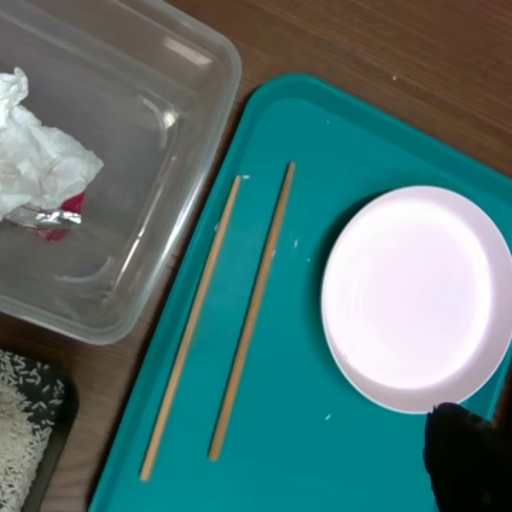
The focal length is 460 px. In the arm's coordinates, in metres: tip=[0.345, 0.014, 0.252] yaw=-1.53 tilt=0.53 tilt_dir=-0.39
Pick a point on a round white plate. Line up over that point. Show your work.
Round white plate: pixel (420, 300)
Where the gripper would land: (128, 312)
Error right in the picture: about 0.248 m
Error up in the picture: about 0.005 m
Picture right, in the arm's axes = (cos(yaw), sin(yaw)) = (cos(-1.53), sin(-1.53)) = (0.041, -0.999)
Picture up, in the arm's axes = (-sin(yaw), cos(yaw)) = (0.999, 0.041)
Move = error right * picture right + error up * picture up = 0.248 * (0.041, -0.999) + 0.005 * (0.999, 0.041) = (0.015, -0.248) m
Goal = tip + move = (0.345, 0.014) + (0.015, -0.248) = (0.360, -0.234) m
Length of the move = sqrt(0.015^2 + (-0.248)^2) = 0.248 m
Lined up to begin with (within 0.02 m)? 0.248 >= 0.02, so no
